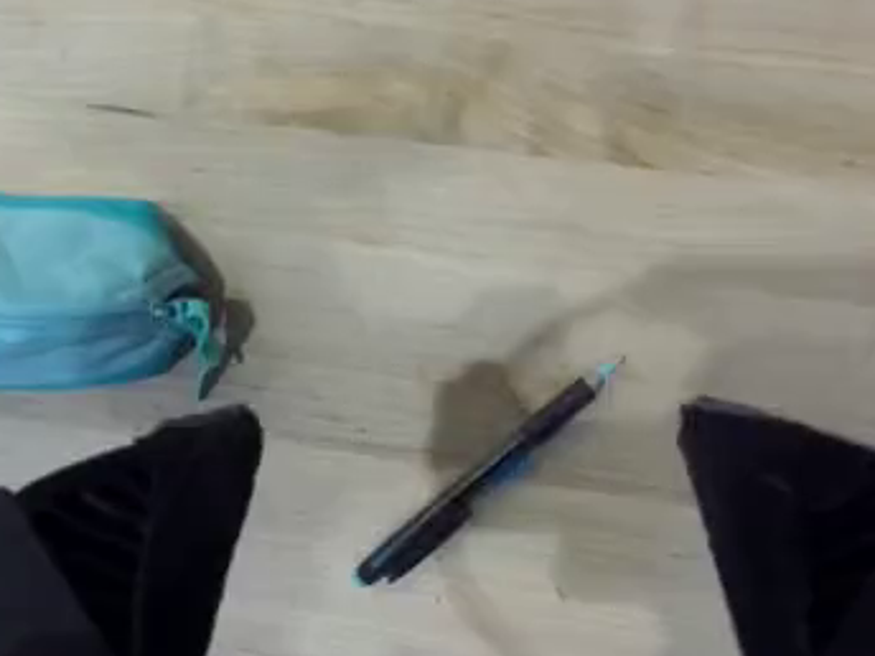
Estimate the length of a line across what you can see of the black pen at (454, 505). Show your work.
Physical size: about 13.9 cm
Opposite edges: (364, 583), (614, 370)
Size in the image = sqrt((614 - 364)^2 + (583 - 370)^2) = 328 px
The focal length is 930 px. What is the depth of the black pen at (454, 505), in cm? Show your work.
Distance from the camera = focal length * physical size / size in the image = 930 * 13.9 / 328 = 39.4 cm
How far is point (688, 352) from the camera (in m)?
0.39
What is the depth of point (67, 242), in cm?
36.3
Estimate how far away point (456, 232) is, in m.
0.40
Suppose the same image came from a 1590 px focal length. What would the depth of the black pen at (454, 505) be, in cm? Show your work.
Distance from the camera = focal length * physical size / size in the image = 1590 * 13.9 / 328 = 67.4 cm
